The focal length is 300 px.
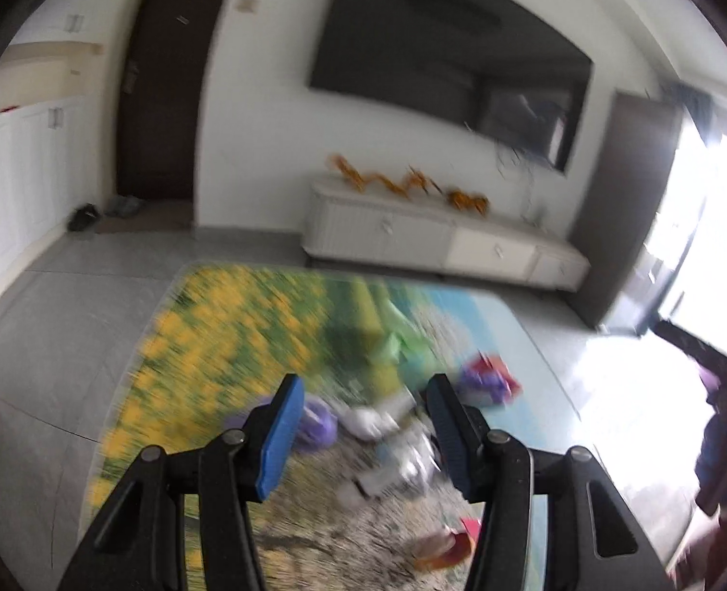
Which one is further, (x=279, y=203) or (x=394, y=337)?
(x=279, y=203)

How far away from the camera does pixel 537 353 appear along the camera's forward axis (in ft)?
1.41

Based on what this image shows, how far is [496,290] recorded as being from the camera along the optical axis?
1.66 metres

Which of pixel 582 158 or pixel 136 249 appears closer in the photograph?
pixel 136 249

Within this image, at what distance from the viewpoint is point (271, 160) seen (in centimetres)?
124.8

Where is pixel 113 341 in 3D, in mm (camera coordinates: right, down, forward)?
(-894, 158, 762)

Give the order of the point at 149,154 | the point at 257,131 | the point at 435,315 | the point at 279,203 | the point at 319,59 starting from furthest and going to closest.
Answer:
the point at 149,154
the point at 279,203
the point at 257,131
the point at 319,59
the point at 435,315

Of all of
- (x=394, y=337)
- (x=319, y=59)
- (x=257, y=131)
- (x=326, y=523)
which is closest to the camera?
(x=326, y=523)

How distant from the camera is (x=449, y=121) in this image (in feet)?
4.00

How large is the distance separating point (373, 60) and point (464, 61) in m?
0.45

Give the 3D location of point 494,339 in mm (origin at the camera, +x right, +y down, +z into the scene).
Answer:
(212, 70, 439)

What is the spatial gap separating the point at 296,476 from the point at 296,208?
1364 mm

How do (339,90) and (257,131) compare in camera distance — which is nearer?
(339,90)

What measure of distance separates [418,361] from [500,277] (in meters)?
1.38

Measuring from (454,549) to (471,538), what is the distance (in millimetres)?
17

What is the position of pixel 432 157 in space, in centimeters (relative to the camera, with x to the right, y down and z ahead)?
(34.9, -70.4, 136.3)

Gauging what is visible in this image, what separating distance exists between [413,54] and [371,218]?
82.6 cm

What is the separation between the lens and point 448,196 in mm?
1431

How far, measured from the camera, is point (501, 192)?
1555 mm

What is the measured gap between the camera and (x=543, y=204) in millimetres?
1647

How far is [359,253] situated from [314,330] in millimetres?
958

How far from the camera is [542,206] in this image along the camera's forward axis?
5.431 ft

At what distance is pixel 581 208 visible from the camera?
1.69 meters
